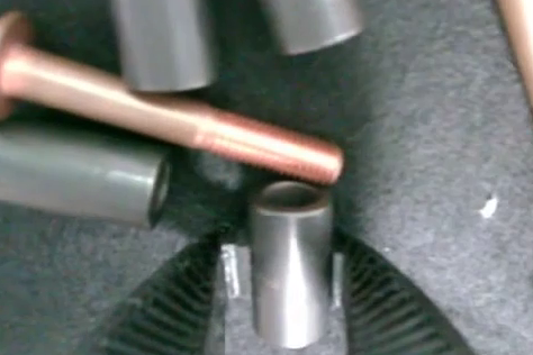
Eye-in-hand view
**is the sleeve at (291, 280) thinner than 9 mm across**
no

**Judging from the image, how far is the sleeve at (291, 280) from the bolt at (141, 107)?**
roughly 53 mm

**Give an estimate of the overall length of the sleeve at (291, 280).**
roughly 40 mm

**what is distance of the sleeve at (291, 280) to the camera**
roughly 118 mm

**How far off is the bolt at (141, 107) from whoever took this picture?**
roughly 119 mm

